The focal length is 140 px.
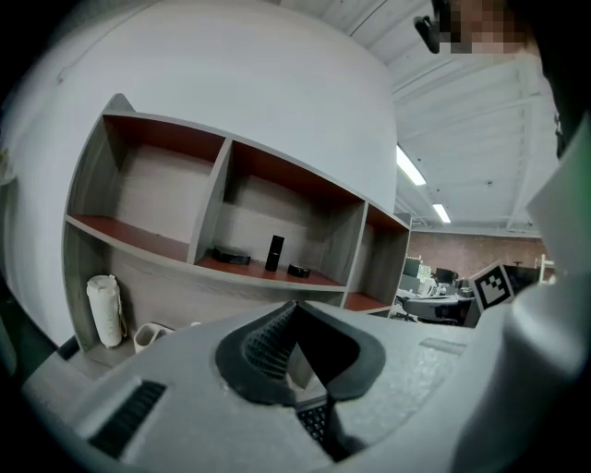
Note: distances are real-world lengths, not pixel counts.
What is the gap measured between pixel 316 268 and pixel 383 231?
1.027 ft

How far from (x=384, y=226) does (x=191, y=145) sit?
1.966 ft

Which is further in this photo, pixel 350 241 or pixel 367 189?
pixel 367 189

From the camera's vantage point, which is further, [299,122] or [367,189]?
[367,189]

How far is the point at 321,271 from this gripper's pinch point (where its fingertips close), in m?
0.292

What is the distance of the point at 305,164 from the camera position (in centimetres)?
23.6

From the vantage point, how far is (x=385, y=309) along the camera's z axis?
1.228 ft

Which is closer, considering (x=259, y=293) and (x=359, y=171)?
(x=259, y=293)

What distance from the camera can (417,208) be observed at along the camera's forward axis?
10.203 ft

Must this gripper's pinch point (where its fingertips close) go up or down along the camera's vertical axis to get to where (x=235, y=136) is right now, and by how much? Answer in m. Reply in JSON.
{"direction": "up", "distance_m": 0.211}

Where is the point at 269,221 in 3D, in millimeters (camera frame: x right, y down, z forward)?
(-68, -35, 349)

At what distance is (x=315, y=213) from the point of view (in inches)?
15.68

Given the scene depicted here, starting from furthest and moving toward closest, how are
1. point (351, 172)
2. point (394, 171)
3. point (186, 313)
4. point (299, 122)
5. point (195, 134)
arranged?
point (394, 171)
point (351, 172)
point (299, 122)
point (186, 313)
point (195, 134)

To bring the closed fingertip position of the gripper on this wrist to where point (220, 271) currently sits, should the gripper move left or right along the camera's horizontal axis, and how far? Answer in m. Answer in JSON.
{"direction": "left", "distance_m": 0.122}

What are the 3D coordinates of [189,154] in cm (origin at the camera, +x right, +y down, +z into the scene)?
(-25.2, -19.0, 25.6)

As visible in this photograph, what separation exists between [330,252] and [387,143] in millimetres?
634

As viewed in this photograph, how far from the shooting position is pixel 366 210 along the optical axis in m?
0.301

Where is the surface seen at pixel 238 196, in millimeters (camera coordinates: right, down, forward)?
(-138, -93, 316)

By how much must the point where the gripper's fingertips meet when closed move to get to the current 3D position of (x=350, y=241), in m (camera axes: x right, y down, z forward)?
(0.121, -0.037, 0.207)

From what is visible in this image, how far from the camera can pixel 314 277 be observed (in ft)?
1.042

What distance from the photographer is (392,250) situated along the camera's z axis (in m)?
0.437

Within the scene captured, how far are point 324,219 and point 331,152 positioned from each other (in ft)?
0.723

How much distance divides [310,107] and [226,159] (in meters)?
0.385

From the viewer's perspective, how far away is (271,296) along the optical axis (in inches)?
14.15

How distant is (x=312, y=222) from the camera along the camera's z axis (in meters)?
0.396

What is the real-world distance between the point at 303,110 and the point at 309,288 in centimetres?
51.5

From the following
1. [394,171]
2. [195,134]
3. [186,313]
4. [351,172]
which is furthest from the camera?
[394,171]
